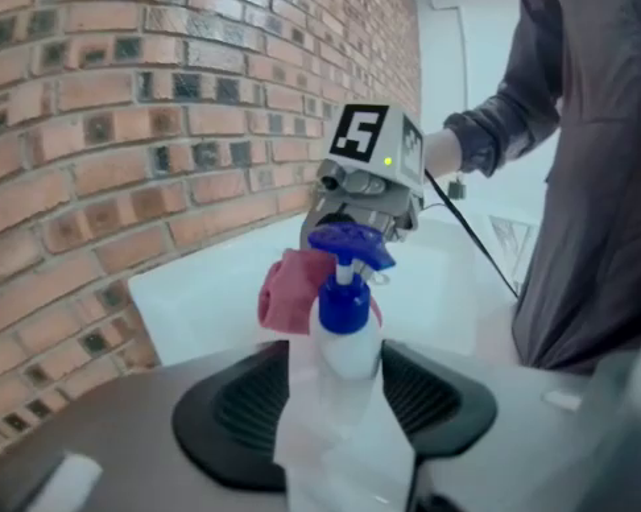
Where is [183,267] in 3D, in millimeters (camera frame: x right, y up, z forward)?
(-242, -21, 317)

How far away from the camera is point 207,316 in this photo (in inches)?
10.57

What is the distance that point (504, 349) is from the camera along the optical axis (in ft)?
0.699

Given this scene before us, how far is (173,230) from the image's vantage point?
30.1 cm

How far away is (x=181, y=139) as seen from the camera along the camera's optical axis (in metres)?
0.262

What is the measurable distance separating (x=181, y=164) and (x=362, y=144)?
0.302 meters

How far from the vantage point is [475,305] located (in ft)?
1.027

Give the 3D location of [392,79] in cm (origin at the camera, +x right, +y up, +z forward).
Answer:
(35.5, 89.4, 76.4)

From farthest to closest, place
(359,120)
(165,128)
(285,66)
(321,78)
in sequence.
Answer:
(321,78) → (285,66) → (165,128) → (359,120)

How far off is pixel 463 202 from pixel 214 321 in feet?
5.164

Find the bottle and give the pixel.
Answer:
[342,351]

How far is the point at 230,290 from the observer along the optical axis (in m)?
0.317

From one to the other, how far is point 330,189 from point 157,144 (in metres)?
0.290

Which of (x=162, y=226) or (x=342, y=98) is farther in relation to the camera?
(x=342, y=98)

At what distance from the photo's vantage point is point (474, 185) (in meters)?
1.183

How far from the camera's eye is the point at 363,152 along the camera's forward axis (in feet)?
0.485

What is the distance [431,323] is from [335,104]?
0.638 m

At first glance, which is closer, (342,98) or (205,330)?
(205,330)
